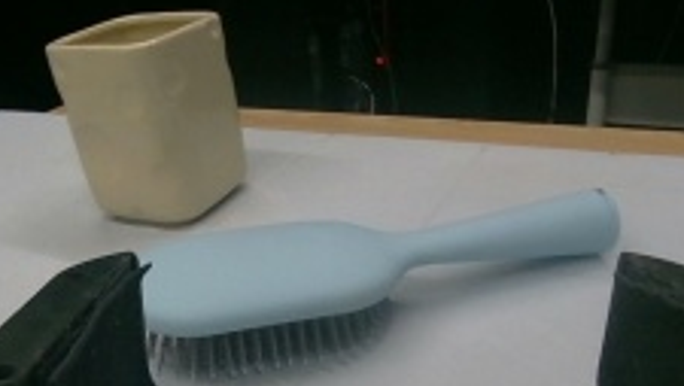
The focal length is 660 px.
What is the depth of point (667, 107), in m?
1.439
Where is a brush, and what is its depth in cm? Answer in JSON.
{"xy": [266, 296], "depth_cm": 24.7}
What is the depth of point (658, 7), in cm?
135.4
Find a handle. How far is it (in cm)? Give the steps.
Location: (566, 223)
Endpoints: (503, 210), (513, 261)
Size in pixels = √((513 - 503)² + (261 - 210)²) = 52 px
Actual size ≈ 2.3 cm
Distance = focal length × actual size / size in pixels = 660 × 2.3 / 52 = 29.2 cm
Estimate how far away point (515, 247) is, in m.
0.295
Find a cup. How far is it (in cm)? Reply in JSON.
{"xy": [141, 68], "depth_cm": 33.7}
